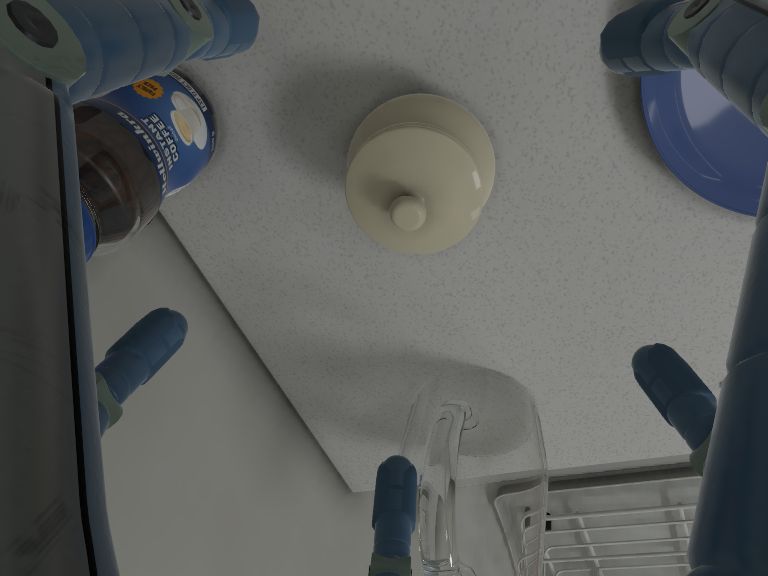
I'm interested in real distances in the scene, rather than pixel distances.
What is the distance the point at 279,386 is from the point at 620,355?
299 mm

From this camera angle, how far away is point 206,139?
36.8cm

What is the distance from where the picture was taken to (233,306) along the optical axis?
486 mm

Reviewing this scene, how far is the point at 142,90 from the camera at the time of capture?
0.333 metres

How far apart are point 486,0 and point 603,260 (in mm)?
189

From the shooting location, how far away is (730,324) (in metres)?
0.414

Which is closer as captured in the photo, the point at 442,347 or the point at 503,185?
the point at 503,185

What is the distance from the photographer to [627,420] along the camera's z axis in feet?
1.593

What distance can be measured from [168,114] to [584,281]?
0.974 ft

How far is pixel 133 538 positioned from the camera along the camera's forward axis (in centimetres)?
35.7

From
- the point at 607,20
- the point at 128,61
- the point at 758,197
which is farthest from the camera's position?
the point at 758,197

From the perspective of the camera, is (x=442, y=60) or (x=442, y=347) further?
(x=442, y=347)

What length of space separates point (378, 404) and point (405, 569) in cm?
34.8

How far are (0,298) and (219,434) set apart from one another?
1.417 ft

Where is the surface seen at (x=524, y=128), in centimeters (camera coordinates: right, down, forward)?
(8.7, -9.9, 35.7)

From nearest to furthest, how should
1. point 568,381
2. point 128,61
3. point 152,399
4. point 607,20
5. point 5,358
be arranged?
point 5,358 → point 128,61 → point 607,20 → point 152,399 → point 568,381

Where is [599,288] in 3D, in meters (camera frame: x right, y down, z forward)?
(0.155, 0.000, 0.415)

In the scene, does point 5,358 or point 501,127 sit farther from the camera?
point 501,127

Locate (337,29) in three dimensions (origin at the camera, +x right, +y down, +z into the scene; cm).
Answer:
(-2.8, -15.3, 34.2)

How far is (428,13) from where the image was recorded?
328 millimetres

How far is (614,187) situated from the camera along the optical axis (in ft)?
1.212

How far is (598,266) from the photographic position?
405mm

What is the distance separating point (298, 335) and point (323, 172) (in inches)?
6.15
